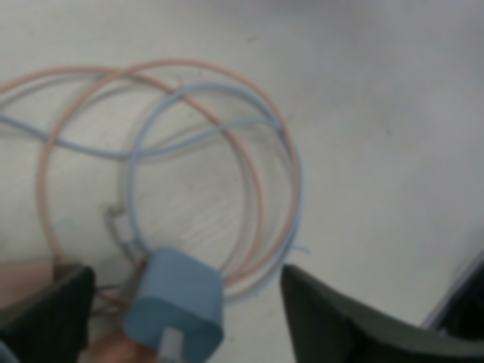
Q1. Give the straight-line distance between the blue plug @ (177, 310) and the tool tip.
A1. About 17mm from the blue plug @ (177, 310).

